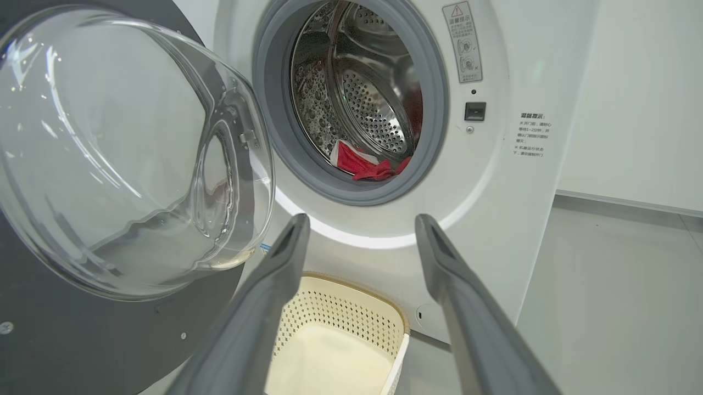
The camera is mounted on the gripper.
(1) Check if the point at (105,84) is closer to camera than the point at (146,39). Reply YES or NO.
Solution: YES
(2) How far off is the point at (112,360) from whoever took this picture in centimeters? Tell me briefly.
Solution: Around 21.0 centimetres.
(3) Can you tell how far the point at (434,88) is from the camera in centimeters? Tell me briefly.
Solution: I'd say 29.4 centimetres.
